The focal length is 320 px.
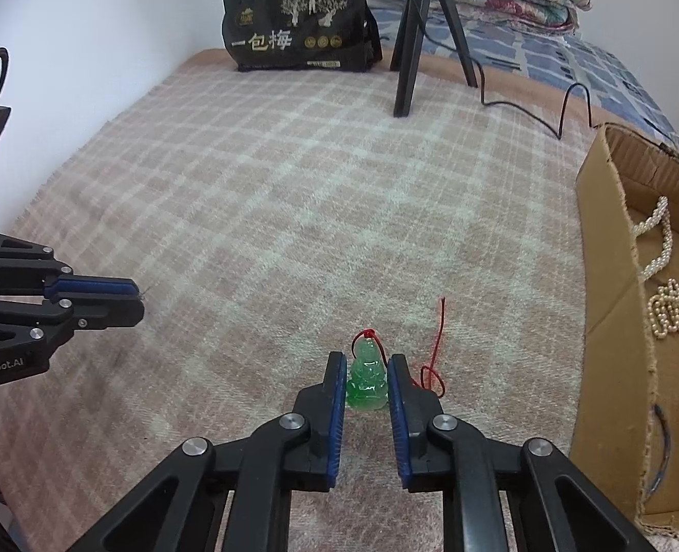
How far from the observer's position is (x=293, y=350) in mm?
157

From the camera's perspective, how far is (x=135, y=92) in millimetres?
424

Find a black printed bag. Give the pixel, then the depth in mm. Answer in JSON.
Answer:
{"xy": [303, 30], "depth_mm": 328}

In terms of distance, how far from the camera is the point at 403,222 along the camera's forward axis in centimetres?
19.6

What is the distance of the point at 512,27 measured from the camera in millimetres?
623

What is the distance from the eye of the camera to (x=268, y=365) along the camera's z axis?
153 millimetres

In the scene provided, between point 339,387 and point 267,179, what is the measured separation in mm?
188

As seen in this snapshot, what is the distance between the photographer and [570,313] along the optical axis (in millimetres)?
146

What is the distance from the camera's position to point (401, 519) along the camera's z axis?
4.17 inches

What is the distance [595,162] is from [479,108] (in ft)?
0.530

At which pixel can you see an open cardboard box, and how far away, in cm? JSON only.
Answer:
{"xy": [611, 281], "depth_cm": 11.6}

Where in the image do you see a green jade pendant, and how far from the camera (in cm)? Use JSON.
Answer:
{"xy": [367, 379], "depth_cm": 11.3}

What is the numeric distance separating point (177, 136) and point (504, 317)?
0.366m

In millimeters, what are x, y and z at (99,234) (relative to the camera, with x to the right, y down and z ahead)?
(-226, -39, 231)

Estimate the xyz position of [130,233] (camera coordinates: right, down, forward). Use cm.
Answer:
(-17.8, -3.6, 22.4)

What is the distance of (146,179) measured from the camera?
264 millimetres

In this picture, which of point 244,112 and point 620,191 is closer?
point 620,191

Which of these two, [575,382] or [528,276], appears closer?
[575,382]

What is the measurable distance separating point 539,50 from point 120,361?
0.935 m

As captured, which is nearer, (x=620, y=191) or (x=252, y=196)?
(x=620, y=191)

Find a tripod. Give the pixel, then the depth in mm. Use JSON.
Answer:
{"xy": [416, 24], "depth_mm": 230}
